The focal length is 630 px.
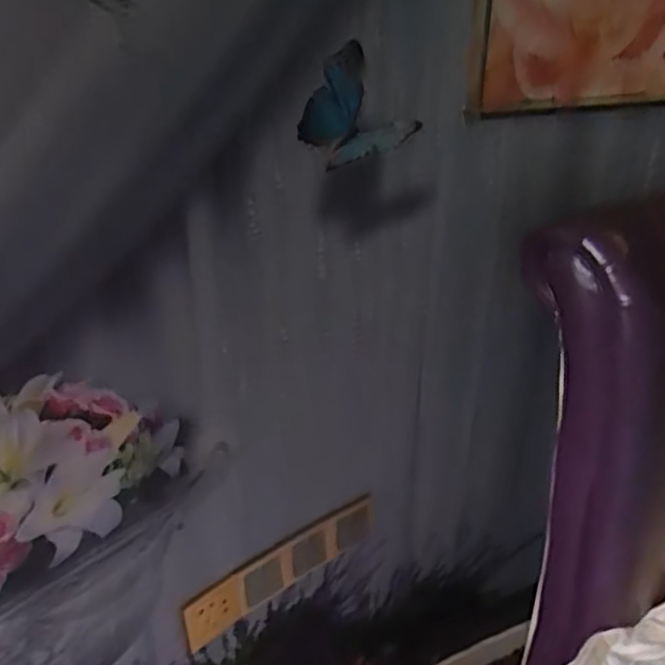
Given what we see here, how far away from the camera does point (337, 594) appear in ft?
3.565

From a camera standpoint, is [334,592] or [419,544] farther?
[419,544]

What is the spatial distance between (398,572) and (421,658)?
30.5cm

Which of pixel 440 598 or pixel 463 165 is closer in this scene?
pixel 463 165

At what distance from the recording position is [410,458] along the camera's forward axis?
1.076 m

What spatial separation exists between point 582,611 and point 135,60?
100.6 cm

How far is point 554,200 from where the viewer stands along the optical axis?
0.939 m

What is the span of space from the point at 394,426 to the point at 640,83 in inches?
25.54

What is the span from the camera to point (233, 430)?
79.1 cm

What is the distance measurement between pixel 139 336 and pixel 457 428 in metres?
0.641

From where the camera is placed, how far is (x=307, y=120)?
688mm

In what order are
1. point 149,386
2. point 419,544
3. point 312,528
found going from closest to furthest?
point 149,386, point 312,528, point 419,544

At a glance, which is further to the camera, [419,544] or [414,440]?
[419,544]

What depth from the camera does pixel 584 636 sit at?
97.3 cm

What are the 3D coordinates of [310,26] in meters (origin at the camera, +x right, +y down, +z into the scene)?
(-0.022, -0.315, 0.644)

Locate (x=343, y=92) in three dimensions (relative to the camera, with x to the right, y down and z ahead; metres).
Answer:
(0.012, -0.261, 0.681)

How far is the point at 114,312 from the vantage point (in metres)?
0.630

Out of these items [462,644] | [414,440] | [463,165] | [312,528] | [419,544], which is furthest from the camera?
[462,644]

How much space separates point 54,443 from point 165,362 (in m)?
0.142

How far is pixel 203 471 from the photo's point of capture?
0.776m

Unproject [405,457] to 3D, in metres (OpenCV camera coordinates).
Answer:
(0.124, 0.212, 1.063)

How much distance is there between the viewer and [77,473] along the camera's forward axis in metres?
0.648

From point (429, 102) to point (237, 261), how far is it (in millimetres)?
331
